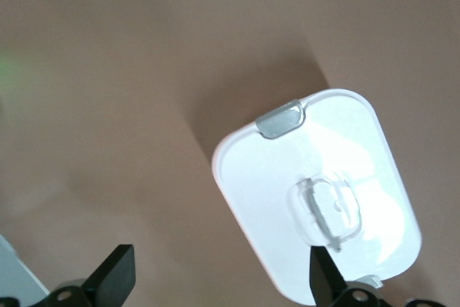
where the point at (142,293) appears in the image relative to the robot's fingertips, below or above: below
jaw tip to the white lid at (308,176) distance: 28.8 cm
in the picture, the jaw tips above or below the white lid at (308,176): below
